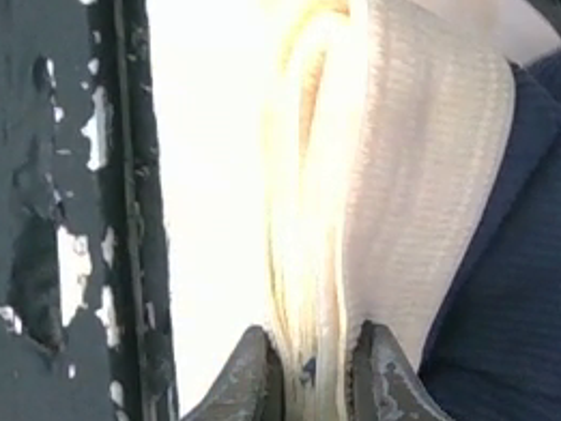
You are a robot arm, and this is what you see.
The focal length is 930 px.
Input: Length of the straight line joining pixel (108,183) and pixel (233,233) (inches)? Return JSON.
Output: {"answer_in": 1.0}
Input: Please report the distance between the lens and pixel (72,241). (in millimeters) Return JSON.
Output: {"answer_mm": 183}
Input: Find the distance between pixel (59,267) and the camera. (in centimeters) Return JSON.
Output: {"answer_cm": 18.3}
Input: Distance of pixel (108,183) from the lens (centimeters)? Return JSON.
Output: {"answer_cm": 18.5}
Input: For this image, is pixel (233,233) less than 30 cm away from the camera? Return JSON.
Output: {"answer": true}
